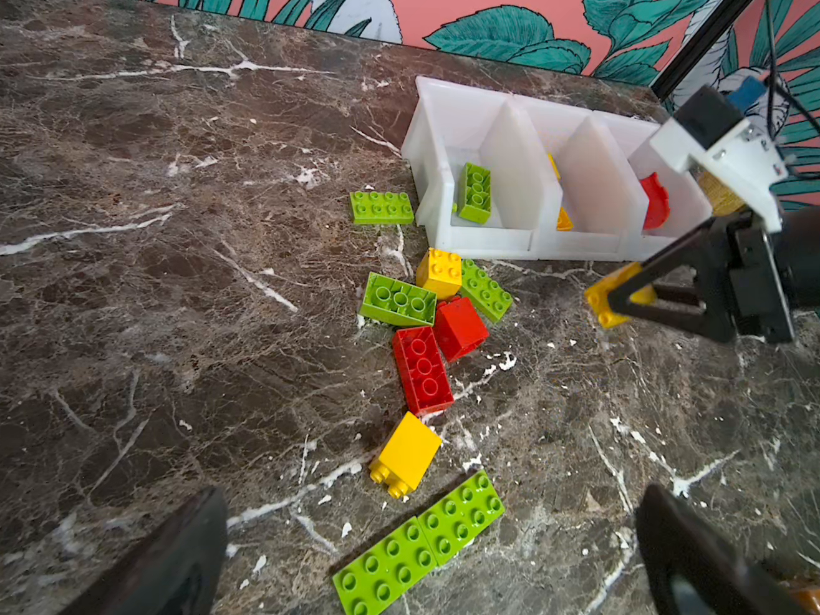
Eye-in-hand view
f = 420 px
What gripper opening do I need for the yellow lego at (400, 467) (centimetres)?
about 3.2 cm
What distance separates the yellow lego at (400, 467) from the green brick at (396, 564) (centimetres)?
about 5.6 cm
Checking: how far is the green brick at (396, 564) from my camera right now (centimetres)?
about 27.5 cm
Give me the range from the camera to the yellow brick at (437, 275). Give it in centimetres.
about 37.2 cm
